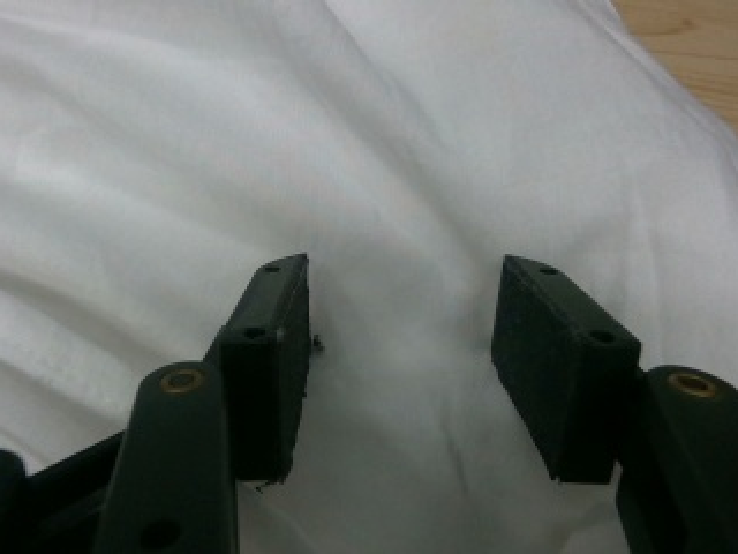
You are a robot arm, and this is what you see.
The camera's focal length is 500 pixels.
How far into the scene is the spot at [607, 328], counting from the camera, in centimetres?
Estimated at 7.5 centimetres.
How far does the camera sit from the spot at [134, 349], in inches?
Looks like 4.3 inches.
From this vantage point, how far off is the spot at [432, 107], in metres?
The depth is 0.156 metres.
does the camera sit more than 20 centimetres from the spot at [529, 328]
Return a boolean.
false
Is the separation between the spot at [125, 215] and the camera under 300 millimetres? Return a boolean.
true
